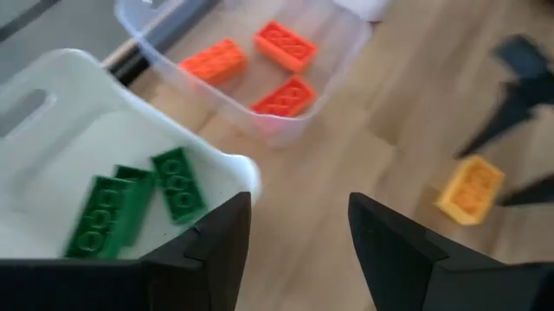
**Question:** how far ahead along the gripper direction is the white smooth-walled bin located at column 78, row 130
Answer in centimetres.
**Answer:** 16.8

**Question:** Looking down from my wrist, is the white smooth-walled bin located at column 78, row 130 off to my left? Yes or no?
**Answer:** Yes.

